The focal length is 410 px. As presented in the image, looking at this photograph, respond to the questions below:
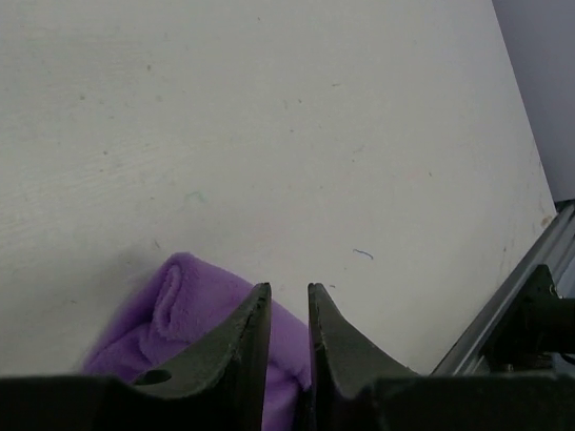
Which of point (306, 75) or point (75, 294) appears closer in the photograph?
point (75, 294)

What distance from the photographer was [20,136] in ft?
0.669

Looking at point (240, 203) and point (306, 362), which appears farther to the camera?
point (240, 203)

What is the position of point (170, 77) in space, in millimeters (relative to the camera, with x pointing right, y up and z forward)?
(-71, 84, 255)

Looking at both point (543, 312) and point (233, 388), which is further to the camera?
point (543, 312)

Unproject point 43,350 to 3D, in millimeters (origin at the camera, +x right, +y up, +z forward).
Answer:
(-113, -63, 196)

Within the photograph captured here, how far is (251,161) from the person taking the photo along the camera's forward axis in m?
0.282

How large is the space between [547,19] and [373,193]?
1.556 ft

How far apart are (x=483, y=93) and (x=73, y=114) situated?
0.486 m

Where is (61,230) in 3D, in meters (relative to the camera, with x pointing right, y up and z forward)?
(-0.111, -0.008, 0.208)

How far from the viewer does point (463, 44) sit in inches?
19.84

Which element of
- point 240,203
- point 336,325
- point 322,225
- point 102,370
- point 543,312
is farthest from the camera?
point 543,312

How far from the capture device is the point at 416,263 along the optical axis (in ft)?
1.238

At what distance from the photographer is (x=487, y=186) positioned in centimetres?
48.5

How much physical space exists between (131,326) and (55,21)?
0.163 metres

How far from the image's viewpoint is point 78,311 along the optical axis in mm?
206

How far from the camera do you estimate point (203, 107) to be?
0.266 m

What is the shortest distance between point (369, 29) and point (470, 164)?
7.73 inches

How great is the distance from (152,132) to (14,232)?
87 mm

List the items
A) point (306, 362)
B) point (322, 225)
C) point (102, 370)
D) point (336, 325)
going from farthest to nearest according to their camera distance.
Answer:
1. point (322, 225)
2. point (306, 362)
3. point (102, 370)
4. point (336, 325)

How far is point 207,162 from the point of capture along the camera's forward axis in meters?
0.262

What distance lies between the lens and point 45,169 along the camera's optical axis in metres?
0.208

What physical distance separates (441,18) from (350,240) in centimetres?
32.6
